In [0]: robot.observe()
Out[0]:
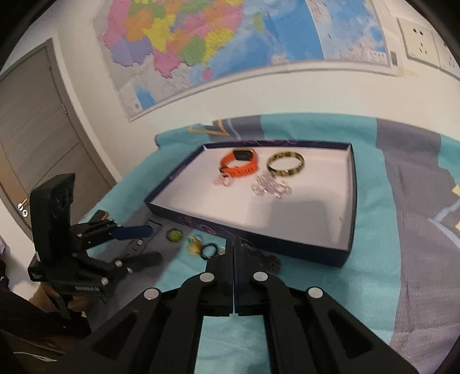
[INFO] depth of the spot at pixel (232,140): 17.5 inches
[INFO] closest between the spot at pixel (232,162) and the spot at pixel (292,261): the spot at pixel (292,261)
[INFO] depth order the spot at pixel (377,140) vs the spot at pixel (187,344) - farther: the spot at pixel (377,140)
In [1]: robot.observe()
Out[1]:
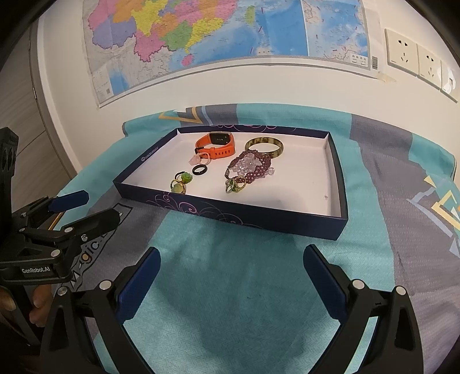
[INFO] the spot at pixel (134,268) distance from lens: 3.1 inches
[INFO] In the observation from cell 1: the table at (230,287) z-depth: 5.1 inches
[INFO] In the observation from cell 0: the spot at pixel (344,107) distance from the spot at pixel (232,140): 11.3 inches
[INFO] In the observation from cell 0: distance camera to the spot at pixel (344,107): 10.1 inches
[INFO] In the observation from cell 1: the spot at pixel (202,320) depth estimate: 4.4 inches
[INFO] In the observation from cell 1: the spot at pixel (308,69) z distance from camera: 10.1 inches
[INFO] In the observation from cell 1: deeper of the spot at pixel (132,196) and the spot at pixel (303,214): the spot at pixel (132,196)
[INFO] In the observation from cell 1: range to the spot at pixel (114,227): 4.7 inches
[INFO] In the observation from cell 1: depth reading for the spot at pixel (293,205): 7.1 inches
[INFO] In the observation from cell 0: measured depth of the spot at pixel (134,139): 29.6 inches
